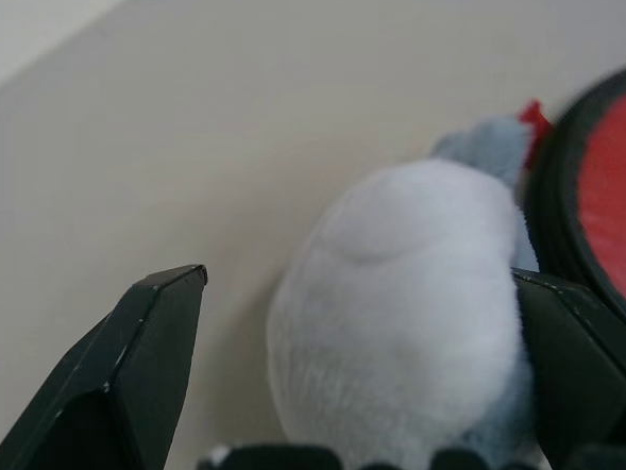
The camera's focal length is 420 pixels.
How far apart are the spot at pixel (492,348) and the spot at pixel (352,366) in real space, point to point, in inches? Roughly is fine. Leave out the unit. 1
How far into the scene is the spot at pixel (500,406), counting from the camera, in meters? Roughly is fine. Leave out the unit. 0.08
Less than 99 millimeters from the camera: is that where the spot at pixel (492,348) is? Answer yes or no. yes
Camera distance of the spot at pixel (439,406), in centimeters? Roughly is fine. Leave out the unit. 8
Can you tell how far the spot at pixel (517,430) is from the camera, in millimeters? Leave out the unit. 77
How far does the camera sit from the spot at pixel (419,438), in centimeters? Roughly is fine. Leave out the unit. 7
